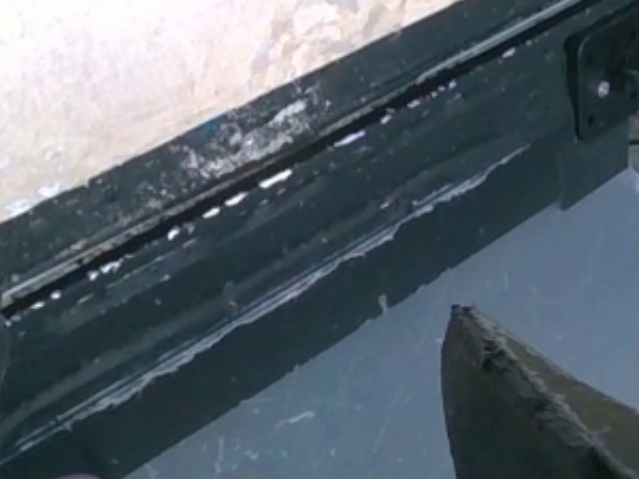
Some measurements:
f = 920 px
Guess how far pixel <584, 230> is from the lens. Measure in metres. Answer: The distance between the lens and pixel <584, 230> is 0.606 metres.
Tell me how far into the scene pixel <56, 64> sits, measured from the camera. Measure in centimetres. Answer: Relative to the camera, pixel <56, 64> sits at a depth of 34.6 centimetres.
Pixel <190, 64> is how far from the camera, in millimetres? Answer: Pixel <190, 64> appears at a camera distance of 384 millimetres.
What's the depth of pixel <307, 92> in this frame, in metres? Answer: Looking through the camera, pixel <307, 92> is about 0.430 metres away.
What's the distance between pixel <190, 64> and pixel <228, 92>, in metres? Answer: The 3D distance between pixel <190, 64> and pixel <228, 92> comes to 0.025 metres.
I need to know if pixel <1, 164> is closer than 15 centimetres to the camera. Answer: no
